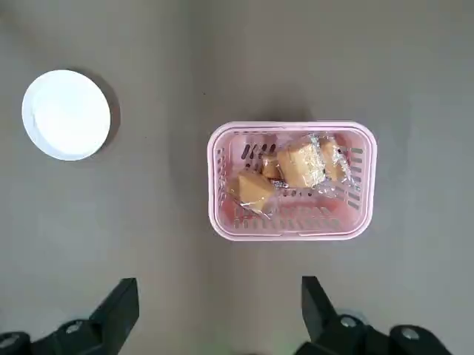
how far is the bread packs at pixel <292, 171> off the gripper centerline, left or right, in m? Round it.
right: 0.11 m
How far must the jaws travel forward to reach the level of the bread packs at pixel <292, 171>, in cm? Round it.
approximately 37 cm
